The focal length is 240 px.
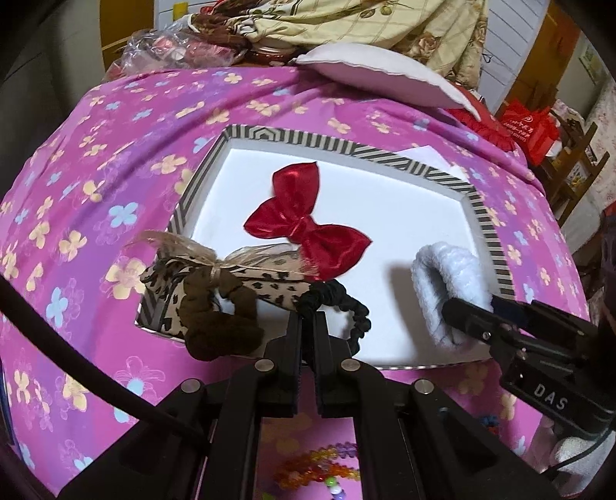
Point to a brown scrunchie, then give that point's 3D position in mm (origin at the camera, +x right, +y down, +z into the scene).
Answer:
(227, 327), at (-44, 38, 120)

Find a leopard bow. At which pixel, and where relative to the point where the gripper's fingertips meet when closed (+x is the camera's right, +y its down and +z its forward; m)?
[216, 283], offset (-0.062, -0.018, 0.021)

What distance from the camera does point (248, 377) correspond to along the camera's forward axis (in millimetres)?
70

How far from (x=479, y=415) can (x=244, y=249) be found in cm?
27.3

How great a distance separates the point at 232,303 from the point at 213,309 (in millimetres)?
14

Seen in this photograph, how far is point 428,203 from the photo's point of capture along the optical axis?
27.0 centimetres

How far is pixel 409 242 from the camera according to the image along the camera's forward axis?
0.232 meters

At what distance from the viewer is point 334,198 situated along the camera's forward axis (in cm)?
24.1

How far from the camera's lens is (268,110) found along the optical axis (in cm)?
28.9

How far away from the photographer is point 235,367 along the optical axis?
15.1 cm

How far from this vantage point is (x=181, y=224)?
17.2cm

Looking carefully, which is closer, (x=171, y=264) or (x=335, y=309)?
(x=171, y=264)

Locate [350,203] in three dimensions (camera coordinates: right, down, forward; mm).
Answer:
(45, -58, 242)

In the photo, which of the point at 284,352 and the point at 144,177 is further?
the point at 144,177

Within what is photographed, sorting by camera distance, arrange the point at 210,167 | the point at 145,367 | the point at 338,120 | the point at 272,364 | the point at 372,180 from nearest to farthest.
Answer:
the point at 272,364, the point at 145,367, the point at 210,167, the point at 372,180, the point at 338,120

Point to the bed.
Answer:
[96, 192]

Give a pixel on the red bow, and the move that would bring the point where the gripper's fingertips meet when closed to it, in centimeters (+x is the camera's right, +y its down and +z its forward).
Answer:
[304,223], offset (-0.3, -6.3, 6.3)

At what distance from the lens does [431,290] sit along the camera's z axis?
5.94 inches

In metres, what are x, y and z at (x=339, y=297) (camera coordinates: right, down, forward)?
(0.020, 0.025, 0.153)

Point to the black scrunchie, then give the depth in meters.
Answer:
(349,308), 0.162 meters

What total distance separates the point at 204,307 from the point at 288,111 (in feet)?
1.073

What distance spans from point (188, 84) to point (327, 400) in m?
0.580
